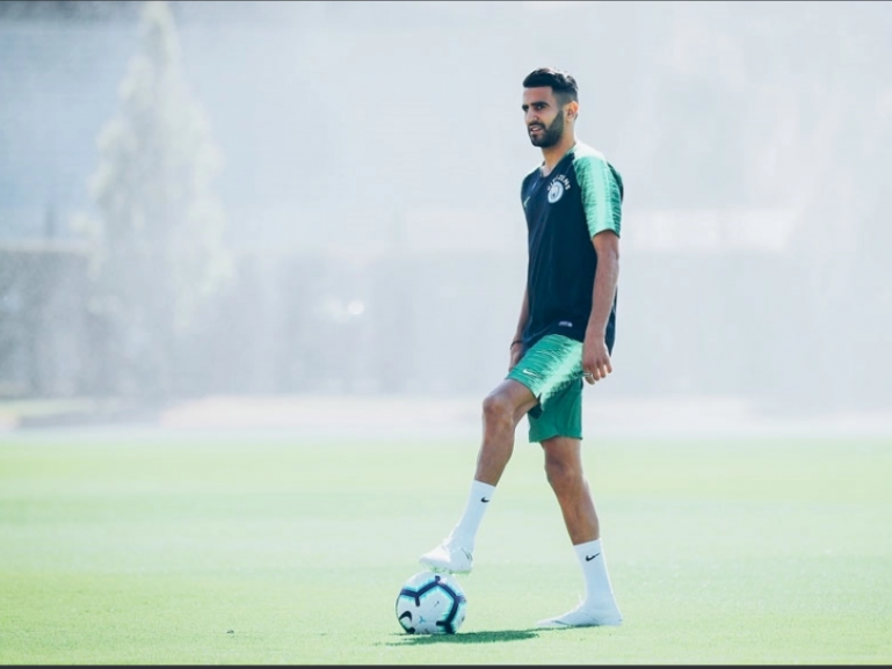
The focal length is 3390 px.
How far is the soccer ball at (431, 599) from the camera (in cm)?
1222.7
